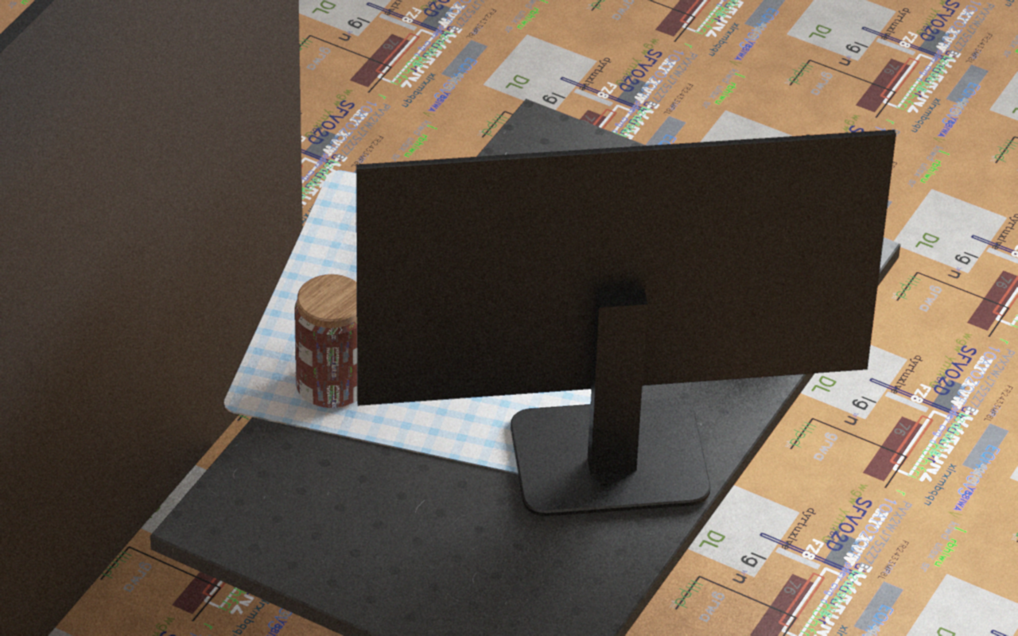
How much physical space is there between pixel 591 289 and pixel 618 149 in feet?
0.682

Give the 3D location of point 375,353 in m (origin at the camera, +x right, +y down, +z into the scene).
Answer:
(-0.150, 0.040, 4.533)

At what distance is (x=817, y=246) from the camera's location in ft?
14.764

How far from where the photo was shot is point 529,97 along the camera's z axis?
6.112 metres

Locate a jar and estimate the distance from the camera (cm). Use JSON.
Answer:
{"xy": [326, 341], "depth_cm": 467.2}

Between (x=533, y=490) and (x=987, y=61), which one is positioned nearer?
(x=533, y=490)

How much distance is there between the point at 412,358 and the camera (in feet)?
14.915

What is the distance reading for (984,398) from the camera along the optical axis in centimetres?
567.3

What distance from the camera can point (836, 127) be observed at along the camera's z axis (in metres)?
6.078

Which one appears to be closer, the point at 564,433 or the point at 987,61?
the point at 564,433

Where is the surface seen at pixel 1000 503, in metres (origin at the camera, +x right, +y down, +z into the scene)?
(0.677, 0.256, 5.528)

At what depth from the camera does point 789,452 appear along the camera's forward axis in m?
5.588

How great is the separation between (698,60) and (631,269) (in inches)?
68.25

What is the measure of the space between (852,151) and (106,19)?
97.0cm

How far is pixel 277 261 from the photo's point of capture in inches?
218.17

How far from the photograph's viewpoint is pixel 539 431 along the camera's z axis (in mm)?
4724

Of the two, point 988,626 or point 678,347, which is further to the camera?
point 988,626

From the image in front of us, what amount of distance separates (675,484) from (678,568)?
77.5 centimetres
